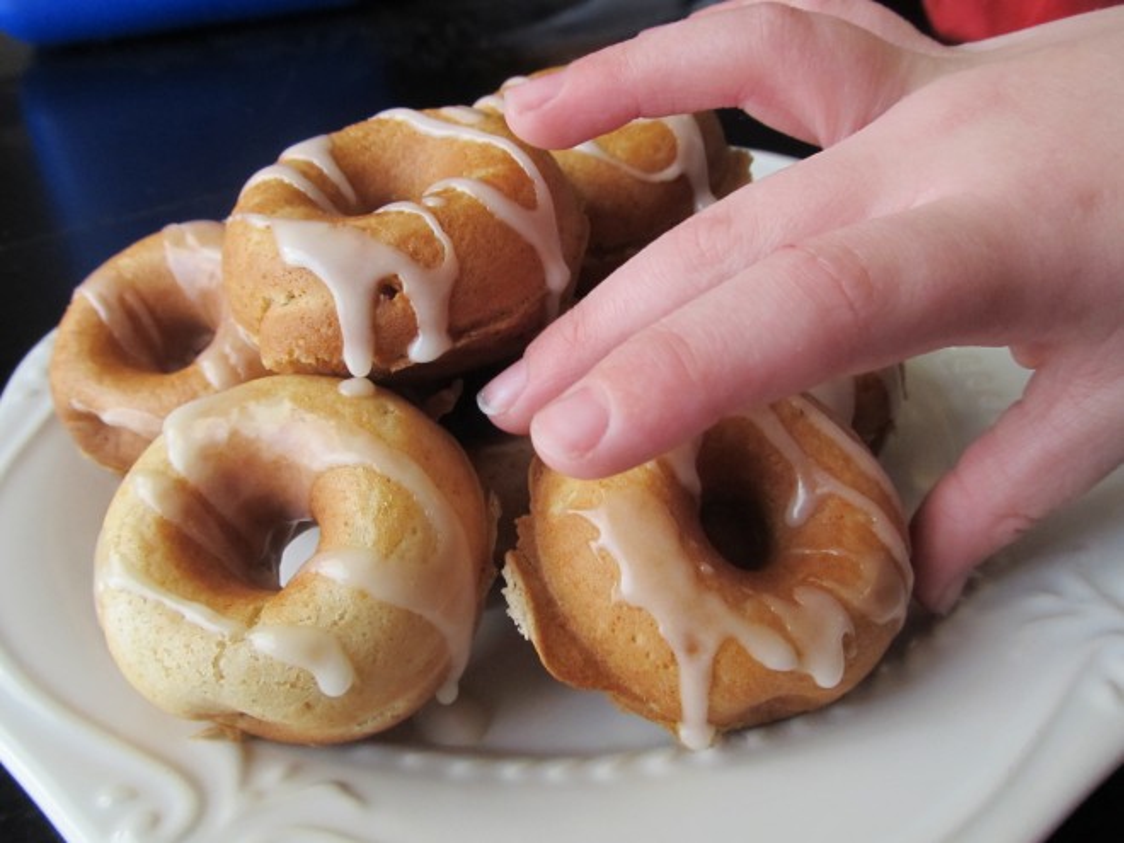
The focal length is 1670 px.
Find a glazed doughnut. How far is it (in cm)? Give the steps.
Pixel: (719, 574)
Opposite edges: (511, 612), (903, 537)
Span in the image = √((903 - 511)² + (612 - 537)²) = 399 px
True span ≈ 7.2 cm
Depth = focal length · true span / span in the image = 1670 · 7.2 / 399 = 30.1 cm
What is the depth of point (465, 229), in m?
0.32
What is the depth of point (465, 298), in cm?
31.8
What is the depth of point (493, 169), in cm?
33.0
